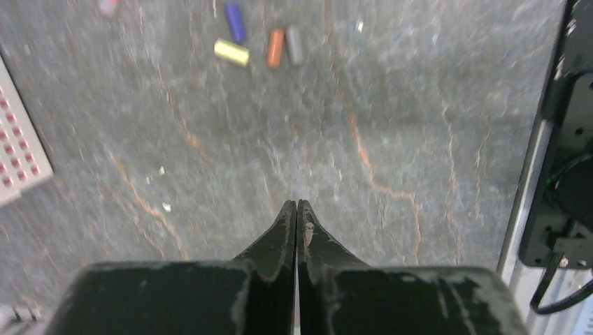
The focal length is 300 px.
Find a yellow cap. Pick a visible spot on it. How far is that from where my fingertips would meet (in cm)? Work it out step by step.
Where the fingertips would meet: at (297, 206), depth ≈ 14.9 cm
Yellow cap: at (229, 51), depth ≈ 27.8 cm
Ahead = object depth − fingertip depth = 27.8 − 14.9 = 12.9 cm
Right of the fingertips ≈ -6.4 cm
Down from the fingertips ≈ -12.6 cm
Distance = √(ahead² + right² + down²) = √(12.9² + (-6.4)² + (-12.6)²) = 19.1 cm
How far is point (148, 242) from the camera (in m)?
0.38
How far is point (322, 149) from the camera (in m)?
0.31
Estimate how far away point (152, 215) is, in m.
0.37
